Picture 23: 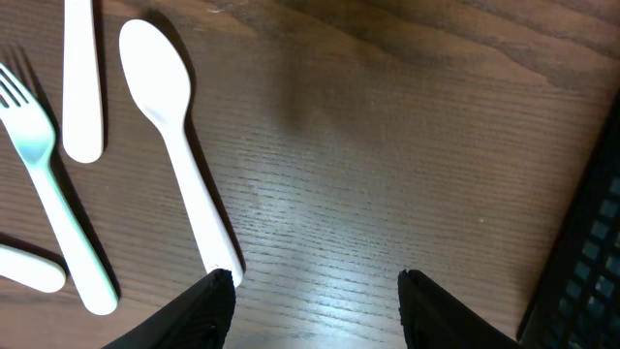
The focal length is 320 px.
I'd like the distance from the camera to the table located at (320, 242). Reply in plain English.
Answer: About 7.7 inches.
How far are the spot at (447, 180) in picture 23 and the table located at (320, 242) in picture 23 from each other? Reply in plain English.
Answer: 3.4 inches or so.
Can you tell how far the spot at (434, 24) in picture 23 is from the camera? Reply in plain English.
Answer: Roughly 6.5 inches from the viewpoint.
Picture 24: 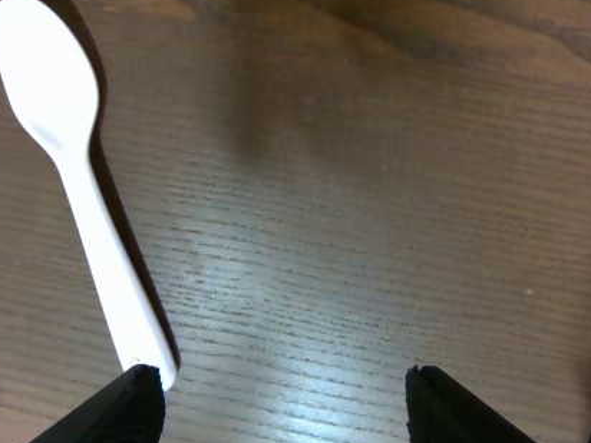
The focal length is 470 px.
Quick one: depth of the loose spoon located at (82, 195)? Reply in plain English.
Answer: Its depth is about 6.9 inches.
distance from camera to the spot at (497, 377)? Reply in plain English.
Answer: 8.0 inches.
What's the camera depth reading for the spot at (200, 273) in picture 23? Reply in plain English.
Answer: 8.0 inches or so.
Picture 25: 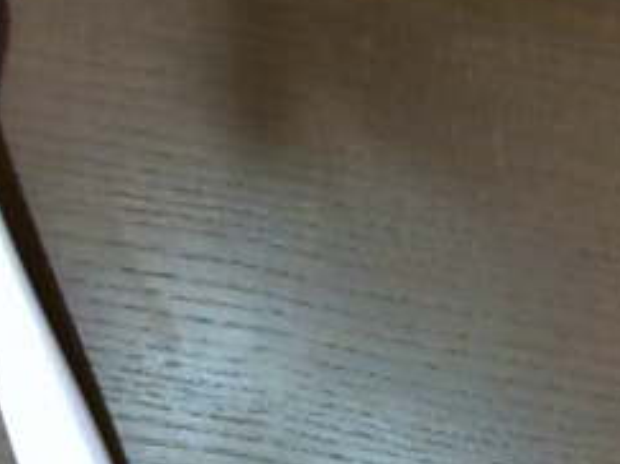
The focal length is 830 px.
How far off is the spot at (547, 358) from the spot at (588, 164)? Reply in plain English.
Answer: That's roughly 1.8 inches.
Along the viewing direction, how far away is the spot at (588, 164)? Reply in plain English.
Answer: Estimated at 7.1 inches.
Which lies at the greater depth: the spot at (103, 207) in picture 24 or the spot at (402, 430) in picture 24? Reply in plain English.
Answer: My answer is the spot at (402, 430) in picture 24.
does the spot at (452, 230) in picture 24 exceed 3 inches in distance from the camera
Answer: Yes
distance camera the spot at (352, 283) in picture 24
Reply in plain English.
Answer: That's 7.6 inches.
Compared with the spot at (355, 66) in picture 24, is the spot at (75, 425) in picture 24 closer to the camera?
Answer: Yes
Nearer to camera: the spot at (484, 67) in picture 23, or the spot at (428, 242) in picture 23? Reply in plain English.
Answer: The spot at (484, 67) in picture 23 is nearer.
